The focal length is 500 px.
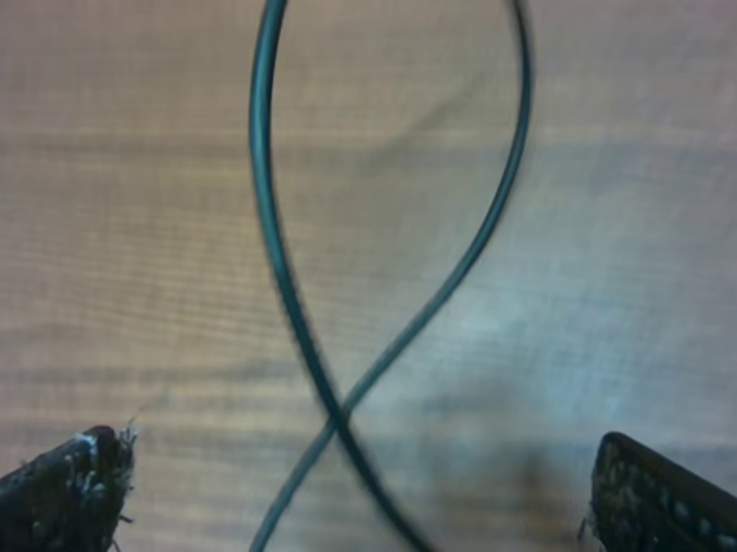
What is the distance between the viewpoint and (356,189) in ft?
0.656

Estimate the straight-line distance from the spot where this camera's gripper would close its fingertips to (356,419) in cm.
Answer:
8.0

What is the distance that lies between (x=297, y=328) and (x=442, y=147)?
0.091m

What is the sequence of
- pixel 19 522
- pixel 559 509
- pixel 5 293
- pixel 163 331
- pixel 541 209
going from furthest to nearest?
pixel 5 293
pixel 163 331
pixel 541 209
pixel 559 509
pixel 19 522

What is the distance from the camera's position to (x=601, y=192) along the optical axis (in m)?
0.177

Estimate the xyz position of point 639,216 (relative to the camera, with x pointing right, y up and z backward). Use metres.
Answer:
(0.094, 0.020, -0.171)

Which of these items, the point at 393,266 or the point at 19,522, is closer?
the point at 19,522

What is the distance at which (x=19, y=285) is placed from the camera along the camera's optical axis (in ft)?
0.740

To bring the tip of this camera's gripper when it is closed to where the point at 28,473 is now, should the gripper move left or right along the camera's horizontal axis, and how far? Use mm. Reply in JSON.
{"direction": "left", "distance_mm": 49}

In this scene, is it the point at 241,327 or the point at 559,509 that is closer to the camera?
the point at 559,509

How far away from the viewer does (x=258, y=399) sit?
18.3 centimetres

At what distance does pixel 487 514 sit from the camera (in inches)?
6.12

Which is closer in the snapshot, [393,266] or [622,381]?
[622,381]

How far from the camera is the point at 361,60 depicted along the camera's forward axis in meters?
0.218

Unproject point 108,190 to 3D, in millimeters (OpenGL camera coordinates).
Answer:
(-121, 40, -230)

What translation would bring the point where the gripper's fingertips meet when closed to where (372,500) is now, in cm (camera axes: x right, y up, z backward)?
(0.2, -4.0, -6.9)

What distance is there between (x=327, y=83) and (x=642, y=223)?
13.9 cm

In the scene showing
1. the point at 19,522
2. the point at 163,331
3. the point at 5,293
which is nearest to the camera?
the point at 19,522

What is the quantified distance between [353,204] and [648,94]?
0.118m

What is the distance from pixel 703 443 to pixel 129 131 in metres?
0.262

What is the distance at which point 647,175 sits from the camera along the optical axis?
175mm

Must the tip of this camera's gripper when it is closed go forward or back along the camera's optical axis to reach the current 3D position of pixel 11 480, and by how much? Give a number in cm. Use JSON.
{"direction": "back", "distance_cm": 2.5}

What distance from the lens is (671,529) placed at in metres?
0.072

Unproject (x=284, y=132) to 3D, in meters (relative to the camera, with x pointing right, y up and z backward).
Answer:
(-0.036, 0.063, -0.216)

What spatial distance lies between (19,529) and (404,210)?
0.153 m

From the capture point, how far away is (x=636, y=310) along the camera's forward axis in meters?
0.163

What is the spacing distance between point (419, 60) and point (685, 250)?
127 mm
